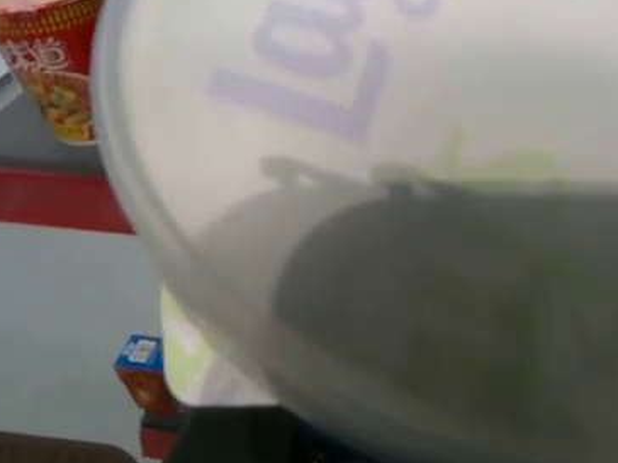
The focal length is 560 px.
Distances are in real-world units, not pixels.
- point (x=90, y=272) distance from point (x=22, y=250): 0.7 ft
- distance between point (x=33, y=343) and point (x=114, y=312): 0.6 ft
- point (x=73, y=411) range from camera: 3.8 ft
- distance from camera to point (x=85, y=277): 4.6 ft
